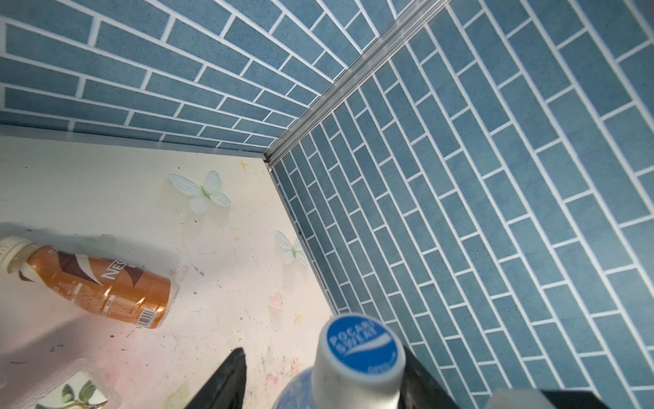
Q1. Quick one: the point at (564, 198) or the point at (322, 374), which is farther out from the camera?
A1. The point at (564, 198).

Q2. farther from camera: the point at (408, 166) or the point at (347, 335)?
A2. The point at (408, 166).

Q3. The point at (374, 121): less than 100 centimeters from camera?
A3. Yep.

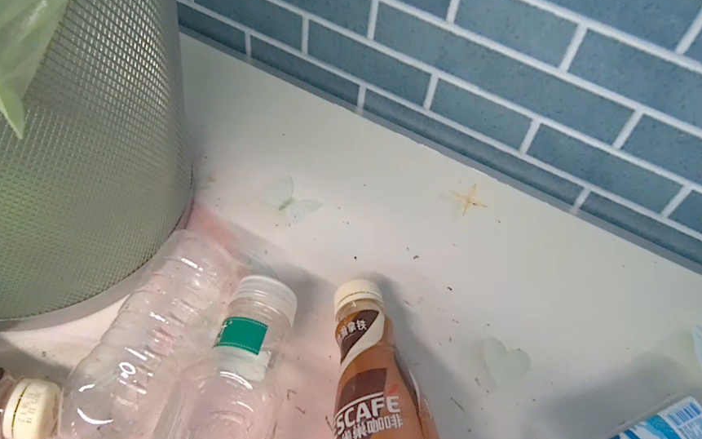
Q4. Quick one: the point at (146, 232) or the point at (369, 134), which is farther out from the camera?
A4. The point at (369, 134).

Q5. farther from camera: the point at (262, 361) or the point at (230, 144)?
A5. The point at (230, 144).

Q6. The point at (535, 340): less than 18 centimeters from camera?
A6. Nope.

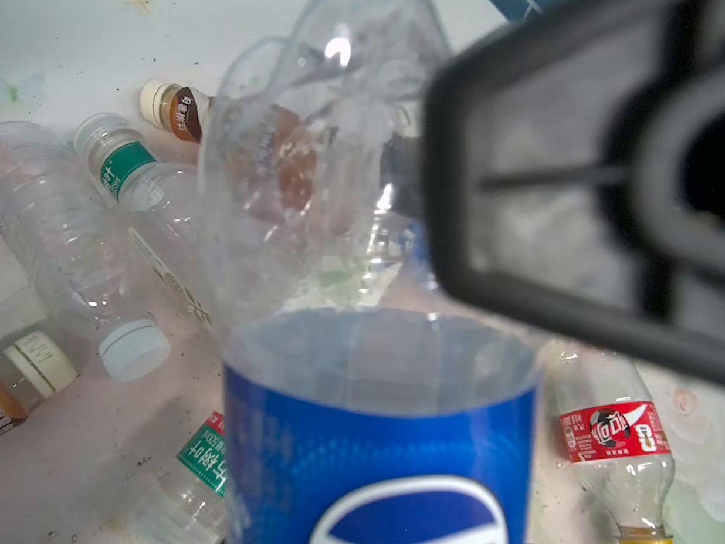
Q7. Quick one: the point at (3, 72) or the point at (39, 197), which is farther out from the camera?
A7. The point at (3, 72).

Q8. farther from camera: the point at (132, 15) or the point at (83, 404)?
A8. The point at (132, 15).

Q9. The point at (208, 519): less than 10 centimeters from camera?
A9. Nope.

